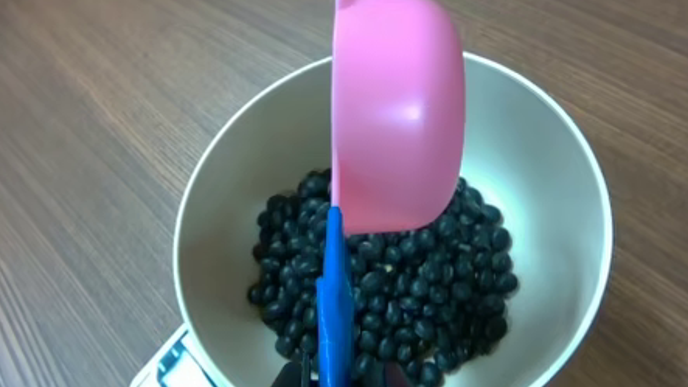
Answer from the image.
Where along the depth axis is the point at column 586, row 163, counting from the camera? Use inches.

Around 7.3 inches

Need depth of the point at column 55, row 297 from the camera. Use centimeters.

Around 33.0 centimeters

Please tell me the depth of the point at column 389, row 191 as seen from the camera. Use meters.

Around 0.136 meters

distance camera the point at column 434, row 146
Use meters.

Around 0.131 meters

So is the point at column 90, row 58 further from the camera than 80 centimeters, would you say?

No

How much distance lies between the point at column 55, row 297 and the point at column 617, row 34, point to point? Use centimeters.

Around 40.9 centimeters

